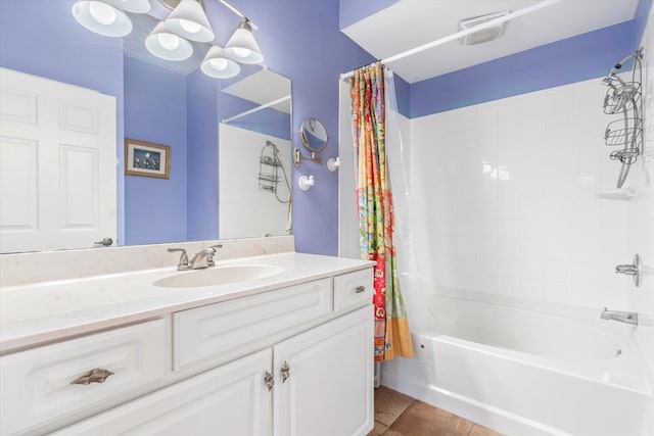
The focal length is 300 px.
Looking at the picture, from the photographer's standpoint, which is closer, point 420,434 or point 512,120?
point 420,434

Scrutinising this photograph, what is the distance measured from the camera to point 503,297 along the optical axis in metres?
2.29

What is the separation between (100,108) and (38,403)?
93 cm

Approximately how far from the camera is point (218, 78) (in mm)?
1430

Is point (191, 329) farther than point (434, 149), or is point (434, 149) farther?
point (434, 149)

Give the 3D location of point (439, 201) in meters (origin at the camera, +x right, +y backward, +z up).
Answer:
(1.00, -2.66, 0.15)

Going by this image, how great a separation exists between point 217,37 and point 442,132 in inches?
77.8

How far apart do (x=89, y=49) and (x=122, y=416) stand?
3.76ft

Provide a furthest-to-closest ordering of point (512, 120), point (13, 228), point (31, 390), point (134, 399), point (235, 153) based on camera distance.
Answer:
point (512, 120) → point (235, 153) → point (13, 228) → point (134, 399) → point (31, 390)

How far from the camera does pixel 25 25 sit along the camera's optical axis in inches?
36.2

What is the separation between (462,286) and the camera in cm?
253

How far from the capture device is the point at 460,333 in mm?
2365

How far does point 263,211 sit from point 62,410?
1120mm

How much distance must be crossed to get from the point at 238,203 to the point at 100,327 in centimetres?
95

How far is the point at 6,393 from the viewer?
1.61 ft

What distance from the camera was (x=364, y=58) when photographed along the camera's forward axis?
2.30m

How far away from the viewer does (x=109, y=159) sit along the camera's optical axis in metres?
1.07

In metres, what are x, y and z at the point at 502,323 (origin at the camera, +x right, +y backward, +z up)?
(1.31, -2.24, -0.79)

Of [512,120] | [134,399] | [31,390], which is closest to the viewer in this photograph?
[31,390]

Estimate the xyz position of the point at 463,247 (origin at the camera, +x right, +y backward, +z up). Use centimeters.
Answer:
(115, -254, -25)

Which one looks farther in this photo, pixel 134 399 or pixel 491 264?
pixel 491 264

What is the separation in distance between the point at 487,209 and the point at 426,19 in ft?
4.79

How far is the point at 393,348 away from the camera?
1.79 meters
